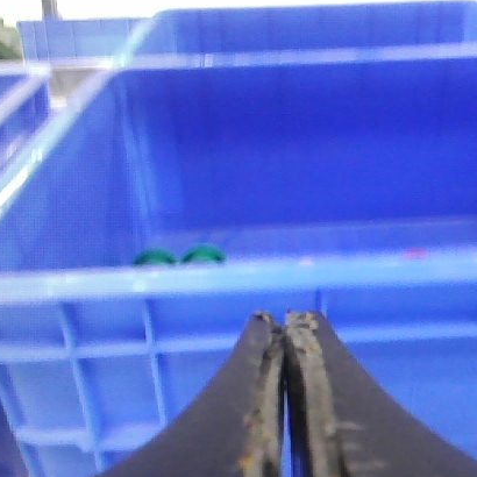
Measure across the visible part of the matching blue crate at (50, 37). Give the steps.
Physical span ≈ 8.2 cm
Edges: (79, 20), (79, 56)
Apparent span = 56 − 20 = 36 px
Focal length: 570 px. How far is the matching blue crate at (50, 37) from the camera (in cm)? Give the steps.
Depth = focal length × physical span ÷ apparent span = 570 × 8.2 ÷ 36 = 129.8 cm
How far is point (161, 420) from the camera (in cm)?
23.2
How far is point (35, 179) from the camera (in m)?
0.287
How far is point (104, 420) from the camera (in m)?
0.234
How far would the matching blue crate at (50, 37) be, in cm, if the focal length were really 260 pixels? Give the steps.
Depth = focal length × physical span ÷ apparent span = 260 × 8.2 ÷ 36 = 59.2 cm
